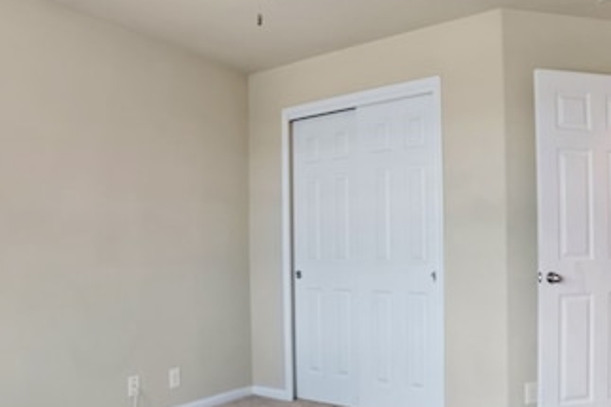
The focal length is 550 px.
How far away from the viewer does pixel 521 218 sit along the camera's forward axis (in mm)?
3129

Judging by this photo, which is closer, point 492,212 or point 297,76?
point 492,212

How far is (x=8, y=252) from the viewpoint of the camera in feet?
9.60

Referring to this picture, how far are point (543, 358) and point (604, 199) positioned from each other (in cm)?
98

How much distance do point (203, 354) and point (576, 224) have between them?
8.50 ft

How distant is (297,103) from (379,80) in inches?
27.3

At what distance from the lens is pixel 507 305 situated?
307 centimetres

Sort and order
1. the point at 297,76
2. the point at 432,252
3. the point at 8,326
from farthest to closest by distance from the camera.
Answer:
the point at 297,76, the point at 432,252, the point at 8,326

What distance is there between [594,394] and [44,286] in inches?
124

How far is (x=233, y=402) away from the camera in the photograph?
3.96 meters

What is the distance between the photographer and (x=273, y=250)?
4205 millimetres

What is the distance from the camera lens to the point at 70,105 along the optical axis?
10.7 ft

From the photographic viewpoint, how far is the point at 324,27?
3.52 meters

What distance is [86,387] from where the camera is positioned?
10.4 ft

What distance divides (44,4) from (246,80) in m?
1.57

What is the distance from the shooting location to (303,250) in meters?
4.11

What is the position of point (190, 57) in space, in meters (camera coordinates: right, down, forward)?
(-0.79, -1.00, 3.98)

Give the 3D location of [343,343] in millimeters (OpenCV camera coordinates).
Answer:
(278, 1011, 3840)

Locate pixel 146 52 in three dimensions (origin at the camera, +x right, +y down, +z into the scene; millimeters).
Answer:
(-1013, -959, 3696)

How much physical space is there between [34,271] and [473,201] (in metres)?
2.51

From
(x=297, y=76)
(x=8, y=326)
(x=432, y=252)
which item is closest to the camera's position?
(x=8, y=326)

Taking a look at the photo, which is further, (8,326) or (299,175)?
(299,175)
